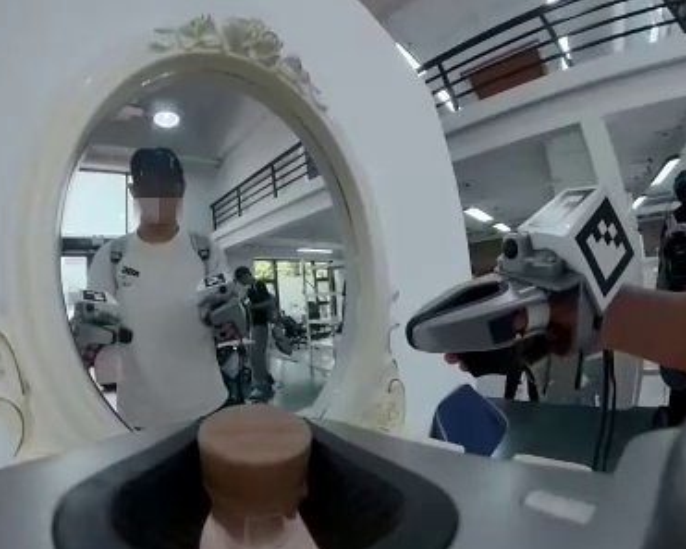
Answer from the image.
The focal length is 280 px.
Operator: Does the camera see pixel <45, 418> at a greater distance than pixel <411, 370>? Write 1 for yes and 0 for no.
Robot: 0
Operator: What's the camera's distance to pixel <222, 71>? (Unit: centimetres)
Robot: 33.3
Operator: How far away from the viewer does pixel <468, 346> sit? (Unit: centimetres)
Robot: 22.1
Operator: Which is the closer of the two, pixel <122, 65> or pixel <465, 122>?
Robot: pixel <122, 65>
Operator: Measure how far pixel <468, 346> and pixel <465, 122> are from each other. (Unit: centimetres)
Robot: 330.7
